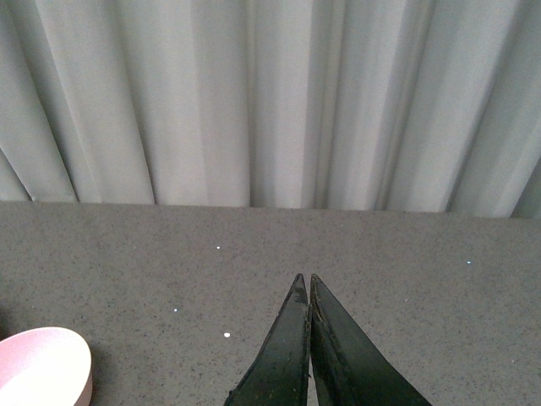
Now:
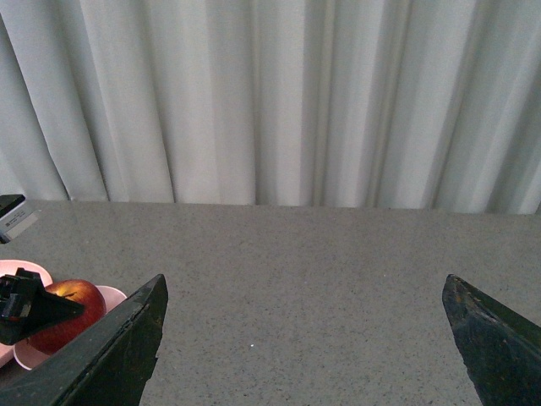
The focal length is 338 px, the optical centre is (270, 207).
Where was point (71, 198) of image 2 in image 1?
[32, 198]
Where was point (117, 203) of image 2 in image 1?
[88, 205]
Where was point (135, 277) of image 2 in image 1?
[104, 305]
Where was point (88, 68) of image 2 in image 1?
[41, 41]
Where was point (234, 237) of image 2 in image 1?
[225, 249]
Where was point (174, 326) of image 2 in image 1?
[150, 375]
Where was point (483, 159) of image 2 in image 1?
[516, 156]
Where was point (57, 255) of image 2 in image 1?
[8, 273]
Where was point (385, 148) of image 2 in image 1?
[401, 142]
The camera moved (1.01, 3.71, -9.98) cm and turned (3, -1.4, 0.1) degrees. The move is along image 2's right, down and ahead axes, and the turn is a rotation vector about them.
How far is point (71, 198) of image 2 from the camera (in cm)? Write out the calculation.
Same point in image 1: (32, 198)
Lens distortion: small
Without the rotation = (32, 198) rotated by (-3, 1.4, -0.1) degrees = (44, 216)
Disparity in x = 44 − 71 = -27 px
Pixels from centre = 44 − 270 = -226 px
Depth = (focal length × move right − pixels from centre × move ahead) ÷ disparity = (338 × 1.01 − (-226) × (-9.98)) ÷ (-27) = (341.38 − 2255.48) ÷ (-27) = -1914.1 ÷ (-27) = 70.9 cm
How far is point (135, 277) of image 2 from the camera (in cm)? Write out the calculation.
Same point in image 1: (104, 305)
Lens distortion: small
Without the rotation = (104, 305) rotated by (-3, 1.4, -0.1) degrees = (112, 324)
Disparity in y = 324 − 277 = 47 px
Pixels from centre = 324 − 207 = 117 px
Depth = (focal length × move down − pixels from centre × move ahead) ÷ disparity = (338 × 3.71 − 117 × (-9.98)) ÷ 47 = (1253.98 − (-1167.66)) ÷ 47 = 2421.64 ÷ 47 = 51.5 cm
